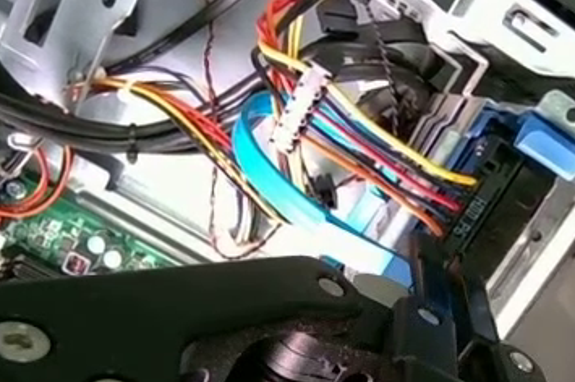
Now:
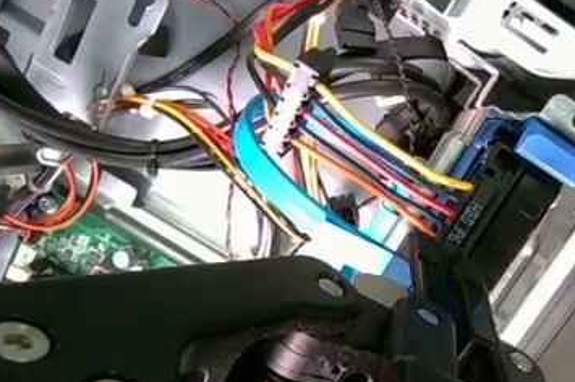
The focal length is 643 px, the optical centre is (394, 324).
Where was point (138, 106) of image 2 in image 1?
[115, 89]
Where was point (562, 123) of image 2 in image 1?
[557, 117]
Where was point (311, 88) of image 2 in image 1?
[323, 87]
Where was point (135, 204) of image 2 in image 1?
[108, 188]
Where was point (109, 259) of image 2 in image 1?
[83, 245]
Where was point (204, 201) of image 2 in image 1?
[180, 183]
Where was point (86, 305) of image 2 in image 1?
on the gripper
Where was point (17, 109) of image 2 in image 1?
out of view
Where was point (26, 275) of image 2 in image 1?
out of view
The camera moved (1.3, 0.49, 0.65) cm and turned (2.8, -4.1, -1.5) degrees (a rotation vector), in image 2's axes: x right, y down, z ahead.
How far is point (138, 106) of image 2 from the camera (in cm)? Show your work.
Match in image 1: (115, 89)
Lens distortion: small
Corrected for the turn = (115, 89) rotated by (-2.8, 4.1, 1.5) degrees = (178, 124)
Disparity in x = 178 - 138 = 40 px
Pixels from centre = 178 - 394 = -216 px
Depth = (focal length × move right - pixels from centre × move ahead) / disparity = (643 × 1.3 - (-216) × 0.65) / 40 = (835.9 - (-140.4)) / 40 = 976.3 / 40 = 24.4 cm
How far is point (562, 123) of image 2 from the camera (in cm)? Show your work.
Match in image 1: (557, 117)
Lens distortion: small
Corrected for the turn = (557, 117) rotated by (-2.8, 4.1, 1.5) degrees = (609, 152)
Disparity in x = 609 - 562 = 47 px
Pixels from centre = 609 - 394 = 215 px
Depth = (focal length × move right - pixels from centre × move ahead) / disparity = (643 × 1.3 - 215 × 0.65) / 47 = (835.9 - 139.75) / 47 = 696.15 / 47 = 14.8 cm
